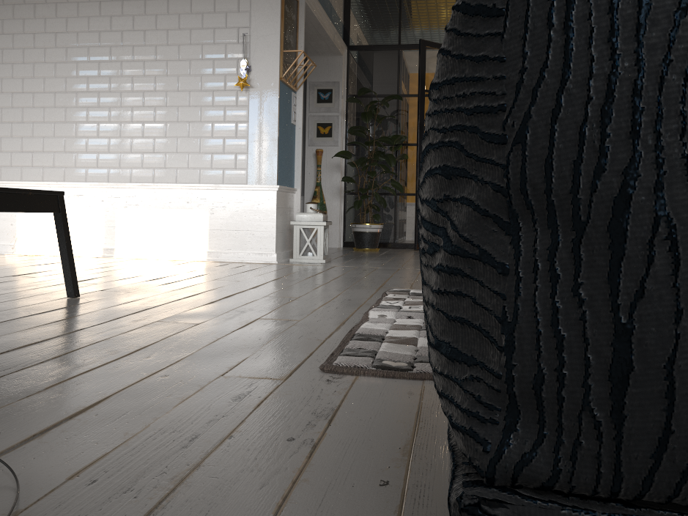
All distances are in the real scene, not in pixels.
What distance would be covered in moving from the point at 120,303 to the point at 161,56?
9.63 feet

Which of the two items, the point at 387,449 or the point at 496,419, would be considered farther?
the point at 387,449

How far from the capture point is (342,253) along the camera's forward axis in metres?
6.42

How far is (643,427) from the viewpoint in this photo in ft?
1.23

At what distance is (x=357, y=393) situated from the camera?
4.63 ft

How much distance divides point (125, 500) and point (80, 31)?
5054 mm

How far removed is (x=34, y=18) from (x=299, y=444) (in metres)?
5.23

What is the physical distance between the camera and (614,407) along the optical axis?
38 centimetres

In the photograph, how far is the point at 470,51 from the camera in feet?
1.44

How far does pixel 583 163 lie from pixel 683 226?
0.06 meters

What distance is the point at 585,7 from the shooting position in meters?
0.38

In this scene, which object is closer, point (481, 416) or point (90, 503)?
point (481, 416)

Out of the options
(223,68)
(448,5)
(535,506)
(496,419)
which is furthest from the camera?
(448,5)

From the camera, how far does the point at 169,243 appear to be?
509 centimetres

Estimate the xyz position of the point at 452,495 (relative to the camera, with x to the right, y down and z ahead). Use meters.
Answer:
(0.07, 0.15, 0.43)

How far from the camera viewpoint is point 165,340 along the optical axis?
6.37 feet

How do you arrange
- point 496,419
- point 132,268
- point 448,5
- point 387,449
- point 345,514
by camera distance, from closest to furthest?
point 496,419 < point 345,514 < point 387,449 < point 132,268 < point 448,5

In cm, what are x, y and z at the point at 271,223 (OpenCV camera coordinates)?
(-55, -26, 495)

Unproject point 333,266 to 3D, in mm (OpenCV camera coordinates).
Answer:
(-81, 60, 4769)

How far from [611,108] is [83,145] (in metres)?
5.32

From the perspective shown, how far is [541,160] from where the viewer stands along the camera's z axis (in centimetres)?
40

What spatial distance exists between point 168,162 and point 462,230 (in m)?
4.84

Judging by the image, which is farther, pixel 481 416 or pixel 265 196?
pixel 265 196
